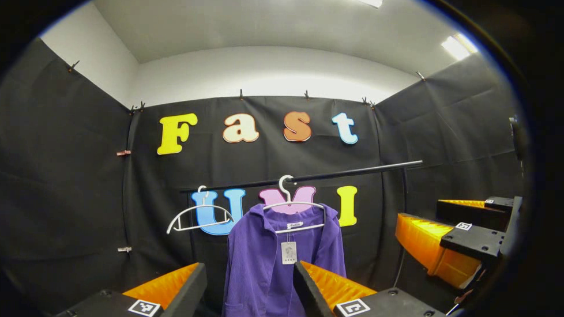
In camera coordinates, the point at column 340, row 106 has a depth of 140.0 centimeters.
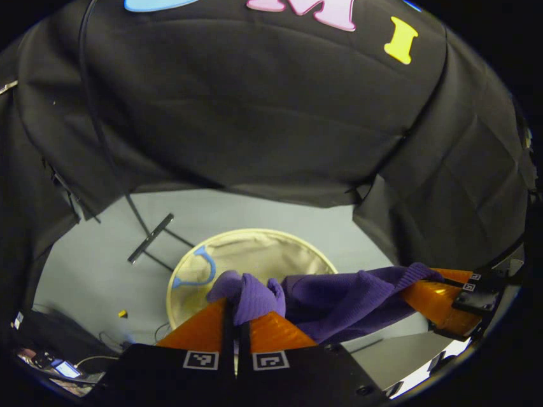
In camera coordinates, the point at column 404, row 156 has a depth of 88.8 centimeters.
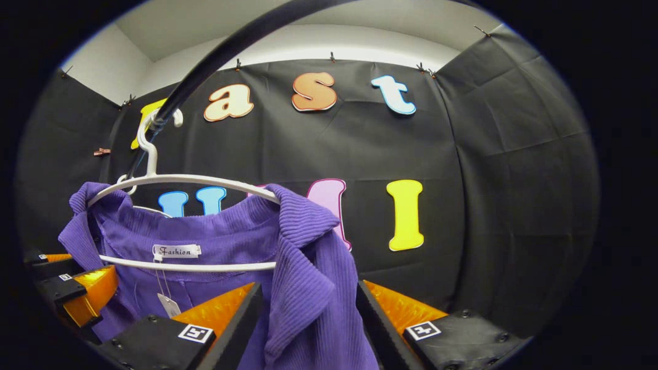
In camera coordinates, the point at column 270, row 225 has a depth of 17.3 centimeters.
